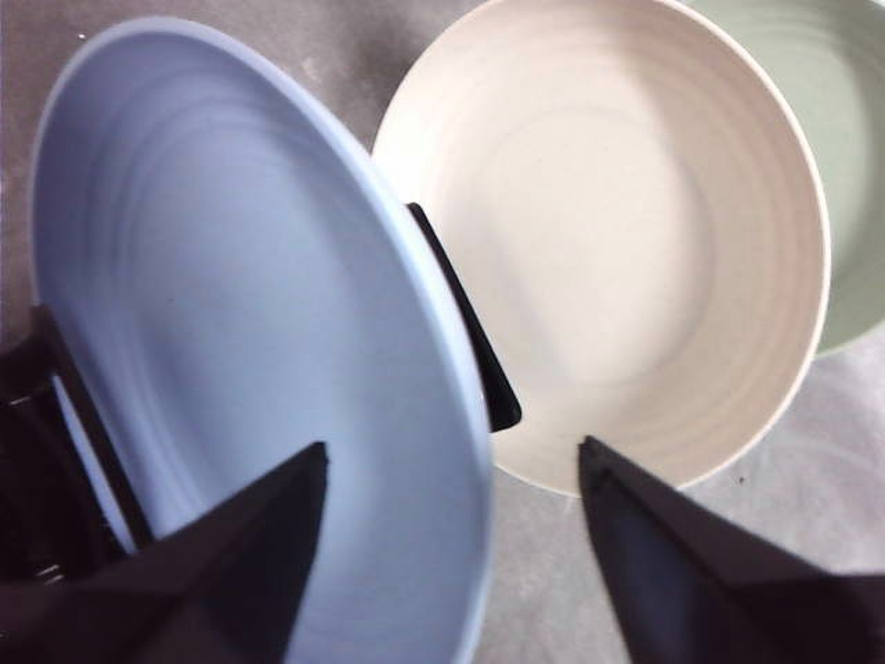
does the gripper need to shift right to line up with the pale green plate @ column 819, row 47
Yes.
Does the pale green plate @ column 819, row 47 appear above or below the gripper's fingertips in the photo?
Above.
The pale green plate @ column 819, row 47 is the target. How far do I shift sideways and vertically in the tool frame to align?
Right by 17.2 centimeters, up by 9.3 centimeters.
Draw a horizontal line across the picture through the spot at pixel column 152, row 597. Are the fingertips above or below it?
Above.
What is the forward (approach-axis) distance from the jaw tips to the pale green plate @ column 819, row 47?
Approximately 22.1 centimeters.
